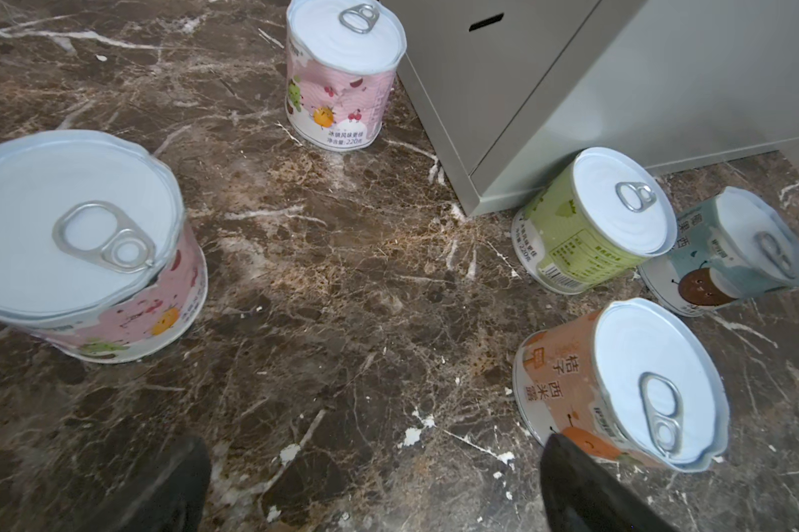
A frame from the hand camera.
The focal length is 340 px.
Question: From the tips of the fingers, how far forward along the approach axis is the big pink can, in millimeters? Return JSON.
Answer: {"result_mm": 47}

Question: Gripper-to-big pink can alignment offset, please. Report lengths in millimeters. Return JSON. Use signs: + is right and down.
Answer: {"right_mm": -110, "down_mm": -42}

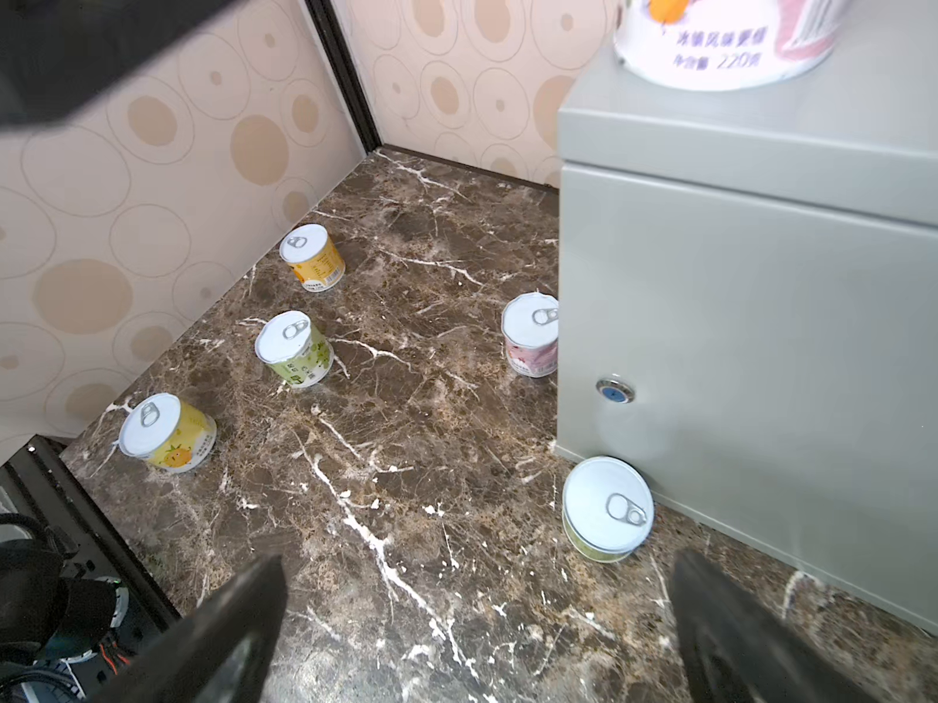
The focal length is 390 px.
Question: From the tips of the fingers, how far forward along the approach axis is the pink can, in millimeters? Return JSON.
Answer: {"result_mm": 339}

